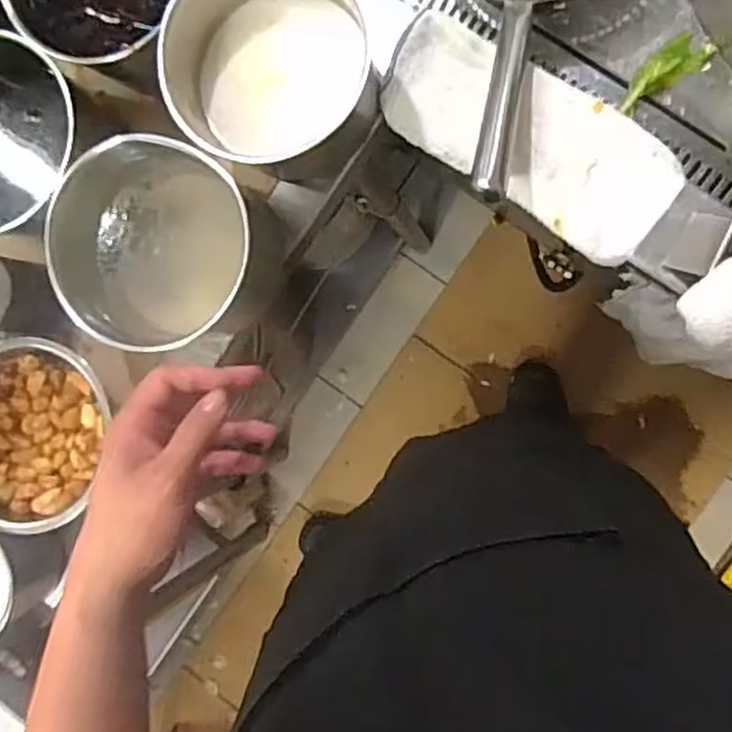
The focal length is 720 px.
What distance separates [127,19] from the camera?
2.057 ft

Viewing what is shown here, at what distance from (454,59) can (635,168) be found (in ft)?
0.627

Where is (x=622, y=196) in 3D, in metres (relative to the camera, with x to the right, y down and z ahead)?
(0.228, -0.152, 0.611)

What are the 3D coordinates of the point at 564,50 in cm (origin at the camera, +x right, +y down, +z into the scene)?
(20.1, -31.9, 68.9)

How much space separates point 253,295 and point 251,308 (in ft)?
0.046

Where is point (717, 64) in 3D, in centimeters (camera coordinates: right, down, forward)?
(34.3, -29.5, 66.0)

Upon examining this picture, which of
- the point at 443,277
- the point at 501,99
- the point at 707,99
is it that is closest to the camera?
the point at 501,99

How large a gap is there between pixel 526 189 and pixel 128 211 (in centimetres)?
35.7

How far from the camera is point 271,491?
149.4 cm

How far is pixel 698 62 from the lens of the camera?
655mm

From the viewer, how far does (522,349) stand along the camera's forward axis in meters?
1.386

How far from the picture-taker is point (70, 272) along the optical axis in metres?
0.637

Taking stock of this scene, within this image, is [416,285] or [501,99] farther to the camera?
[416,285]

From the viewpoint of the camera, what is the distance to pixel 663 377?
1341 mm

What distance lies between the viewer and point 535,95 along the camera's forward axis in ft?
2.049

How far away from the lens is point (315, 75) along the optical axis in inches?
27.11

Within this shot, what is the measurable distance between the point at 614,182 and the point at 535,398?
0.835 m

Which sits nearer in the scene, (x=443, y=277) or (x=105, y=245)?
(x=105, y=245)

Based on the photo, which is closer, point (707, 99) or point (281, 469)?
point (707, 99)

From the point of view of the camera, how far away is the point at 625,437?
1.390m

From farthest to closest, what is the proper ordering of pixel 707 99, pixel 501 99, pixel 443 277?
1. pixel 443 277
2. pixel 707 99
3. pixel 501 99

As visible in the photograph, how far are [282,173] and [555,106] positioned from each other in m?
0.264

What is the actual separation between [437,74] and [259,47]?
0.166m
